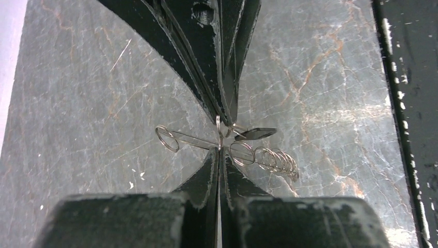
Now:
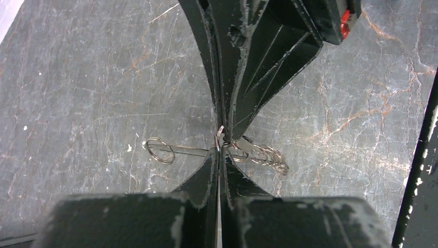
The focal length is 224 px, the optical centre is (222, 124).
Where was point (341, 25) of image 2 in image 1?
moved
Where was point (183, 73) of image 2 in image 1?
[152, 99]
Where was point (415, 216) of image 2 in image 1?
[412, 129]
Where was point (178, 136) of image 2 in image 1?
[168, 155]
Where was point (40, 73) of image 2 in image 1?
[39, 154]
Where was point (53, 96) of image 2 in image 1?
[55, 169]
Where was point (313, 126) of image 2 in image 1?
[280, 91]
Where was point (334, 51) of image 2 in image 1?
[271, 18]
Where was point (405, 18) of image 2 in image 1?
out of view
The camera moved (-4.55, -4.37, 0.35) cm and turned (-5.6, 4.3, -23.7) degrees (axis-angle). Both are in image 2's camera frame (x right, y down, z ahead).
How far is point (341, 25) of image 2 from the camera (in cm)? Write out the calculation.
Match in image 1: it moved, so can't triangulate
Depth ≈ 10.8 cm
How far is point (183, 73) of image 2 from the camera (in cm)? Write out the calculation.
Match in image 1: (152, 99)
Lens distortion: small
Corrected for the turn = (152, 99) rotated by (5.6, -4.3, 23.7) degrees = (153, 45)
Parallax in x = 153 − 183 = -30 px
Pixels from centre = 153 − 222 = -69 px
Depth = (focal length × move right − pixels from centre × move ahead) / parallax = (224 × (-4.55) − (-69) × 0.35) / (-30) = (-1019.2 − (-24.15)) / (-30) = -995.05 / (-30) = 33.2 cm
